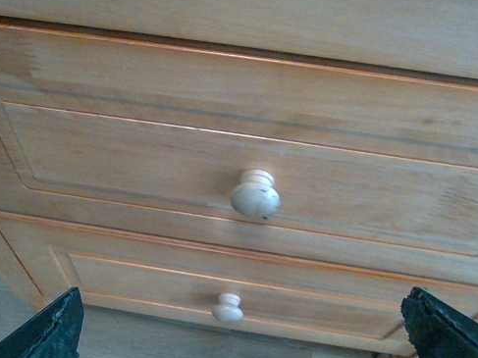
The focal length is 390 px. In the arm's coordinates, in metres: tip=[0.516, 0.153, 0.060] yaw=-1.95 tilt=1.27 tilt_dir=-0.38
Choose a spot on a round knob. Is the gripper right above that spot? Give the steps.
Round knob: at (254, 193)
Spot straight below the gripper: below the picture
Gap right in the picture: about 0.017 m
Gap up in the picture: about 0.087 m
Picture right, in the arm's axes = (cos(yaw), sin(yaw)) = (cos(-1.95), sin(-1.95)) = (-0.370, -0.929)
Picture up, in the arm's axes = (-sin(yaw), cos(yaw)) = (0.929, -0.370)
Move = gap right * picture right + gap up * picture up = 0.017 * (-0.370, -0.929) + 0.087 * (0.929, -0.370) = (0.075, -0.048) m
Goal = tip + move = (0.516, 0.153) + (0.075, -0.048) = (0.591, 0.105) m
Length of the move = sqrt(0.075^2 + (-0.048)^2) = 0.089 m
Lined up (within 0.02 m)? 0.089 >= 0.02, so no
